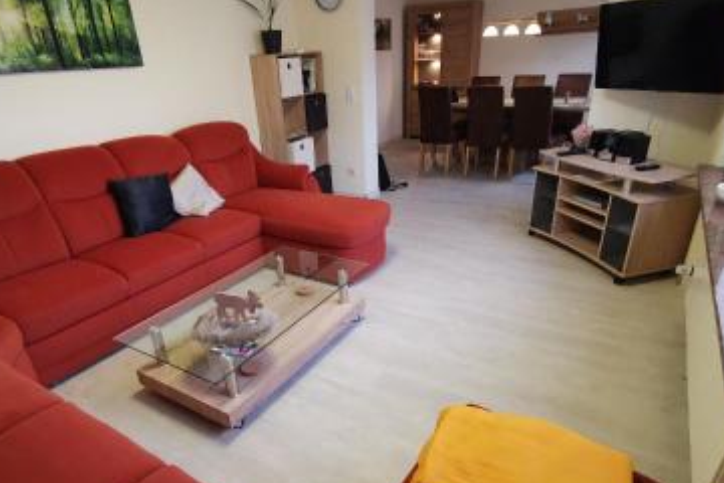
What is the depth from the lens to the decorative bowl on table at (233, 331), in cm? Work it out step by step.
Opposite edges: (193, 328), (273, 327)
Physical size across the view ≈ 33.9 cm
Size in pixels = √((273 − 193)² + (328 − 327)²) = 80 px
Focal length ≈ 470 px
Distance = focal length × physical size / size in pixels = 470 × 33.9 / 80 = 199.2 cm
